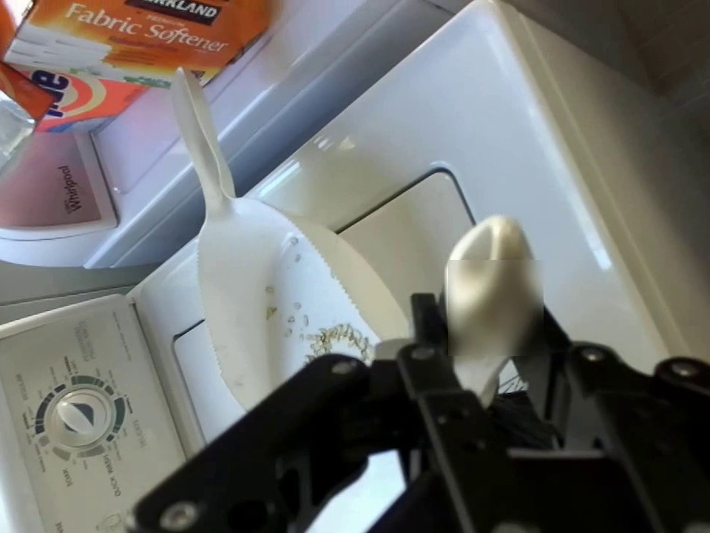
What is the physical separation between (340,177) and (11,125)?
1.008ft

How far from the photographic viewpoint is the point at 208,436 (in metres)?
0.65

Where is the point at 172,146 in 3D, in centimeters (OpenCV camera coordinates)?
(-21.0, -13.9, 63.6)

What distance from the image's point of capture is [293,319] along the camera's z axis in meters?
0.53

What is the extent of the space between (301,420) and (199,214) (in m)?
0.68

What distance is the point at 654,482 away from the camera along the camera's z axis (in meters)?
0.08

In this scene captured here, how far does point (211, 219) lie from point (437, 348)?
0.39 m

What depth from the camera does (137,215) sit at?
2.295 ft

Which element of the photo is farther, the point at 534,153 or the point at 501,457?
the point at 534,153

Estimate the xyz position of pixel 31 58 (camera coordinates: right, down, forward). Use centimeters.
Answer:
(-25.7, -16.5, 44.3)

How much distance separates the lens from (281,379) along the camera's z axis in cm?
53.8

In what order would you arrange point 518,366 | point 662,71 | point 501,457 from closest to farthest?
point 501,457
point 518,366
point 662,71

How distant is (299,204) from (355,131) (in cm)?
9.3

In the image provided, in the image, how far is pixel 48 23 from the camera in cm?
41.0

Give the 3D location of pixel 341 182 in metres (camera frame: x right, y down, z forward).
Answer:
(-0.012, -0.074, 0.481)

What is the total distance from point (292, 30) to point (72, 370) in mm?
460

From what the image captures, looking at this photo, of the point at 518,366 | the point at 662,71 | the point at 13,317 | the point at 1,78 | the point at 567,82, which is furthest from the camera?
the point at 662,71

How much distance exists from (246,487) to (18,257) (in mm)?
763

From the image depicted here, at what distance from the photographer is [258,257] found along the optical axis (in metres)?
0.53

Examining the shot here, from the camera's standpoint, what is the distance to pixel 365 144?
459mm

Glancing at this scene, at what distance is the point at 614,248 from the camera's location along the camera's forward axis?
1.112 ft

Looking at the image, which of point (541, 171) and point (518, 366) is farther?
point (541, 171)

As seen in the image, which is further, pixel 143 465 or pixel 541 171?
pixel 143 465
